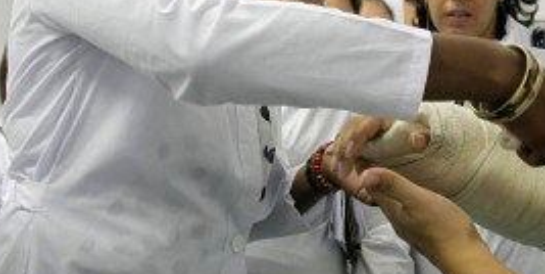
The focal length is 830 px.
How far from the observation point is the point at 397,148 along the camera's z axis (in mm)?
1045

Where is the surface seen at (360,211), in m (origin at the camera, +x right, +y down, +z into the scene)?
(0.21, 0.17, 1.94)

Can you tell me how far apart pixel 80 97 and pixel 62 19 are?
0.53 feet

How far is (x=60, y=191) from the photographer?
1.14 metres

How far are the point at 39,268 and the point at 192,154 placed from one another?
0.24 metres

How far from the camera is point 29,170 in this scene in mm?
1183

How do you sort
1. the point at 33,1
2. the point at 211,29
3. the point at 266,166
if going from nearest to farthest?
the point at 211,29 → the point at 33,1 → the point at 266,166

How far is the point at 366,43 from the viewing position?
85 centimetres

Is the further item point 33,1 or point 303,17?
point 33,1

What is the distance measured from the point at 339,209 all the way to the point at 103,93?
919 millimetres

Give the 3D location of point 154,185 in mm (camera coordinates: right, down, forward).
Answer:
(-154, 62, 1137)

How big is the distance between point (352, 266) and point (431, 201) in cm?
104

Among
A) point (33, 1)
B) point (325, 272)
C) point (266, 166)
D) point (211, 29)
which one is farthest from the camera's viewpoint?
point (325, 272)

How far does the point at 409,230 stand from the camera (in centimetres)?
93

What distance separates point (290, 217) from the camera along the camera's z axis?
1.51 meters

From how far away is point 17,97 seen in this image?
3.87 ft

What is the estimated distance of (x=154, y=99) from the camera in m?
1.11

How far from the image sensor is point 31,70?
1.14 metres

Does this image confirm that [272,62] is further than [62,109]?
No

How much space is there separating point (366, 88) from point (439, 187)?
0.29m

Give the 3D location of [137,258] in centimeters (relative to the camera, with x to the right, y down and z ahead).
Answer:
(-17, 16, 113)

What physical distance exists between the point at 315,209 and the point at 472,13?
67cm
